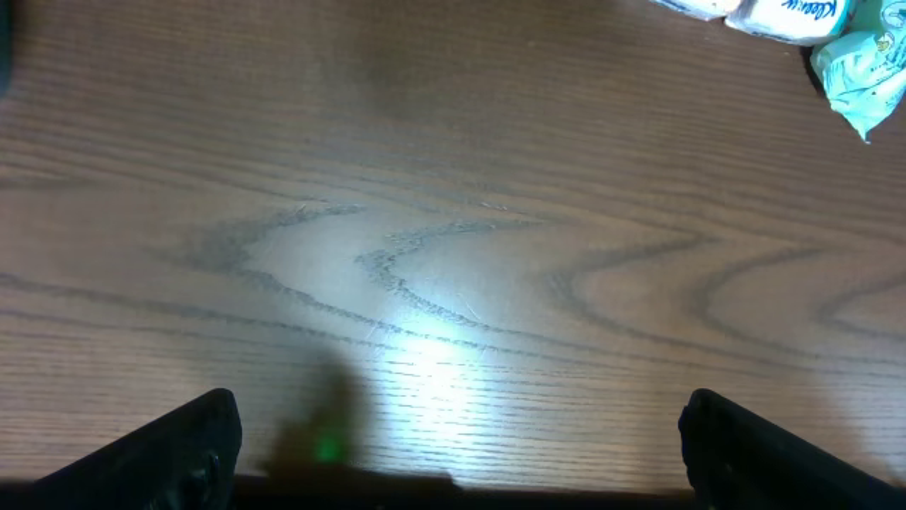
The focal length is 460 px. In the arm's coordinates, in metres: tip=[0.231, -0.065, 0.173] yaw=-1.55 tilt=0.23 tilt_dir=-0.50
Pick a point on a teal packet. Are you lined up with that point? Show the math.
Teal packet: pixel (859, 61)
Going straight down, the gripper lands at: (418, 235)
Gap right in the image ~ 0.236 m
Gap up in the image ~ 0.098 m
Image right, in the arm's axes = (cos(yaw), sin(yaw)) = (cos(-1.55), sin(-1.55)) = (0.021, -1.000)
Image up, in the arm's axes = (-sin(yaw), cos(yaw)) = (1.000, 0.021)
Move = gap right * image right + gap up * image up = 0.236 * (0.021, -1.000) + 0.098 * (1.000, 0.021) = (0.103, -0.234) m
Goal = tip + move = (0.231, -0.065) + (0.103, -0.234) = (0.334, -0.299) m
Length of the move = sqrt(0.103**2 + (-0.234)**2) = 0.256 m
Lined up (within 0.02 m)? 0.256 >= 0.02, so no
